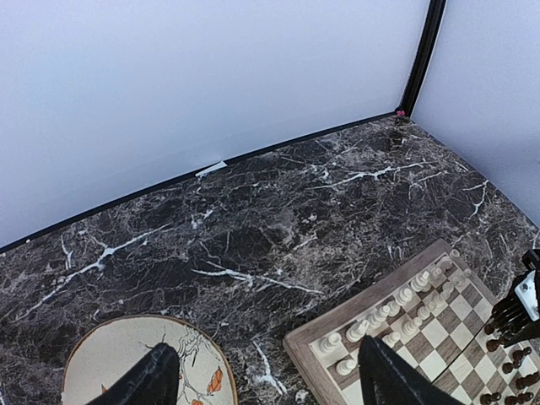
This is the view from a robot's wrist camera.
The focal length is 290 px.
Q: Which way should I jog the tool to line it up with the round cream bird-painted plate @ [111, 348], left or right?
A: Hmm, left.
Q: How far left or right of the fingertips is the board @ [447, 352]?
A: 21.8 centimetres right, more or less.
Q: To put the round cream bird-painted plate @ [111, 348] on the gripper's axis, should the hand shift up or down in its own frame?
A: It's down in the gripper's frame.
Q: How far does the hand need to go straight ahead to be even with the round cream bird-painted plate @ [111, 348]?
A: 11.7 centimetres in the pointing direction.
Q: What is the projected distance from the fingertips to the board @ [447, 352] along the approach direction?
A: Roughly 11.0 centimetres ahead of the tips.
